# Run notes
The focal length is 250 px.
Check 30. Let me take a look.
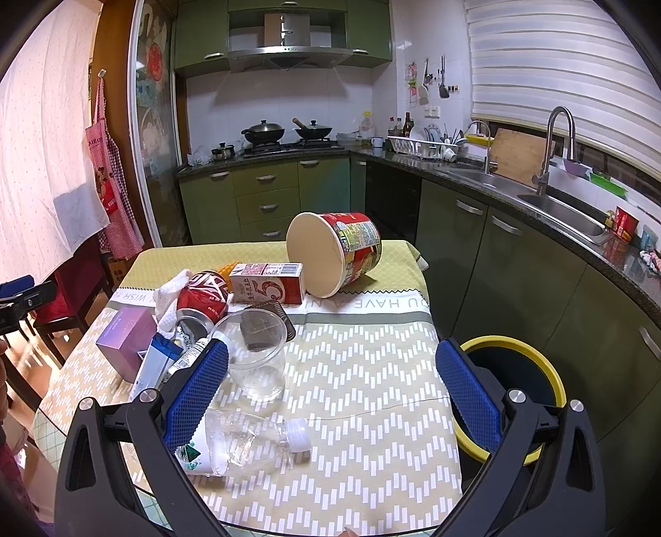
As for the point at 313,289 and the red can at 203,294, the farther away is the point at 313,289.
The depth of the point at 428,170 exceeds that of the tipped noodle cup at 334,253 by 677 millimeters.
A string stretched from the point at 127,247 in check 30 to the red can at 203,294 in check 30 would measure 1158 millimeters.
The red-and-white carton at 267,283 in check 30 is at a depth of 375 millimeters.
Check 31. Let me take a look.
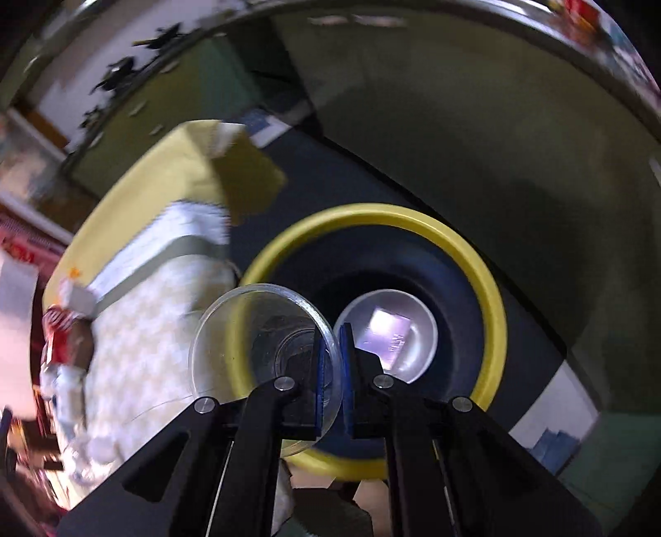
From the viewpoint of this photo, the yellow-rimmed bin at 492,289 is 183 millimeters away.
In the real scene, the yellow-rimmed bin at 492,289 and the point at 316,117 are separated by 1098 millimeters, point to point.
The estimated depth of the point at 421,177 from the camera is 749 millimeters.
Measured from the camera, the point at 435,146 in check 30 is 1318 millimeters away.
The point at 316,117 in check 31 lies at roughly 1001 millimeters from the camera.
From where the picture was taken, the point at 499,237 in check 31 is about 602 millimeters away.
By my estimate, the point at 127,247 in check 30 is 1037 millimeters from the camera.
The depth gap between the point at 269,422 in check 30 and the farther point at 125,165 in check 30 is 603 millimeters.
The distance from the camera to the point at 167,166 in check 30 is 1294 millimeters.
